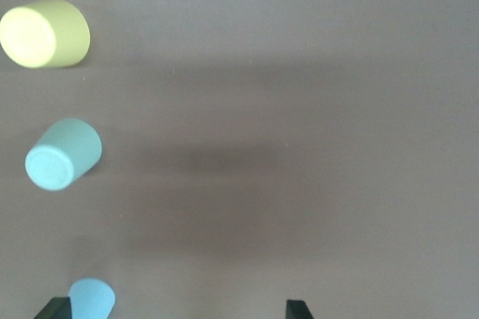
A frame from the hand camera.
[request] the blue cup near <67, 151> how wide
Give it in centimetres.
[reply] about 6.6 cm
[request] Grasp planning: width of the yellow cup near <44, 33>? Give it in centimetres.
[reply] about 6.6 cm
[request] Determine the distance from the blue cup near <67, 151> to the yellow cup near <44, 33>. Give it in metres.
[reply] about 0.129 m
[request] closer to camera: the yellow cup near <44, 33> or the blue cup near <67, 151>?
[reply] the yellow cup
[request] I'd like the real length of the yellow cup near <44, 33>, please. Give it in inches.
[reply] about 3.9 in
